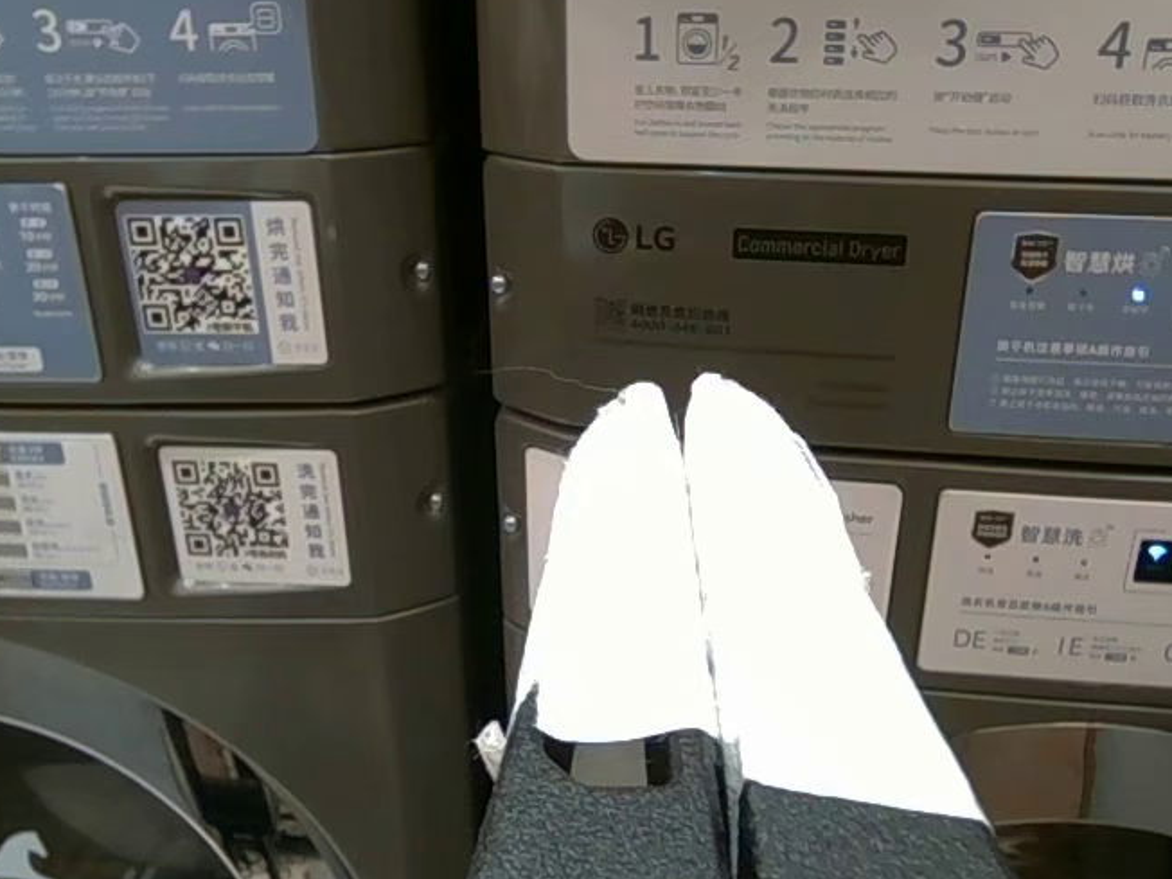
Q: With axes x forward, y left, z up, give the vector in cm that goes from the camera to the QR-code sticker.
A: (65.3, 18.5, -1.7)
